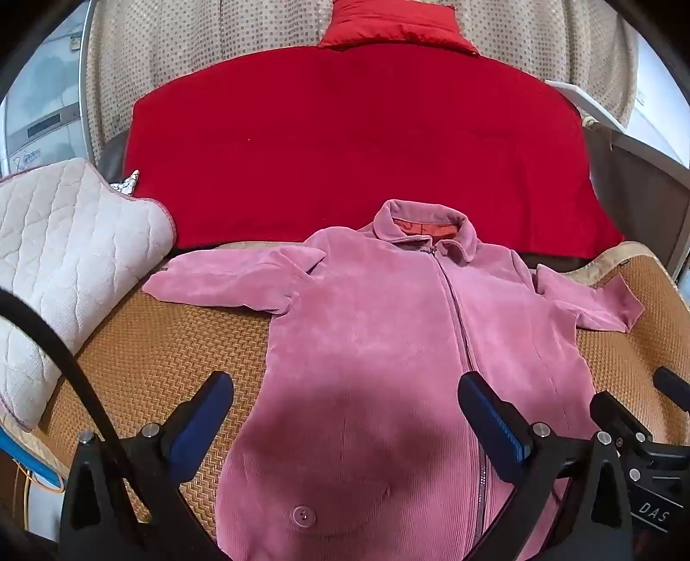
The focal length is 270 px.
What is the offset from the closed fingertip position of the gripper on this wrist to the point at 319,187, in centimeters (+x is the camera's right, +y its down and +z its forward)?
(-5.5, -26.7, 42.8)

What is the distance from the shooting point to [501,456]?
2.64 inches

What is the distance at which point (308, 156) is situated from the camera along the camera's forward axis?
54.0cm

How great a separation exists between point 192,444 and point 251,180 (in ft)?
1.930

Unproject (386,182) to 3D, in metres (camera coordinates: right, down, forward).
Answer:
(0.093, -0.242, 0.545)

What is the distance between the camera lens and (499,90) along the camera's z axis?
41.2cm

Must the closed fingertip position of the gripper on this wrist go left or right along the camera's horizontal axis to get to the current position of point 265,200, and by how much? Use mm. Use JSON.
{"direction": "left", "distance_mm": 178}

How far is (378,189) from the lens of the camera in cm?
55.1

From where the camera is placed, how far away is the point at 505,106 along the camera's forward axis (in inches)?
16.50

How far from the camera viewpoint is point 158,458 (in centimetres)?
5.2

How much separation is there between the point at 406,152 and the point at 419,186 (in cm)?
8.5

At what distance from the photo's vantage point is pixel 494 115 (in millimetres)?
434

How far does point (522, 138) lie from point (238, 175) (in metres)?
0.673

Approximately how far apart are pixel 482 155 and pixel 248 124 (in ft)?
1.779

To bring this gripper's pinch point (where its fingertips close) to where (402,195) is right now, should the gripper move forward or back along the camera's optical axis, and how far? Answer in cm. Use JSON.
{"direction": "forward", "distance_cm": 41.5}

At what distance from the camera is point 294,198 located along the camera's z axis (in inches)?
22.09

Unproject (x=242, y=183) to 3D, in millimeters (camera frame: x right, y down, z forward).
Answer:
(-236, -249, 542)

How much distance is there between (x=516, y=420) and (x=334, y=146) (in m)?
0.601

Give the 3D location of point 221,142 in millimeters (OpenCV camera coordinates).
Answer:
(-295, -356, 509)

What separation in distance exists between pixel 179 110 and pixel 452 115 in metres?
0.673

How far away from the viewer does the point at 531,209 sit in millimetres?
488

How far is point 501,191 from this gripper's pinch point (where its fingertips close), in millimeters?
573
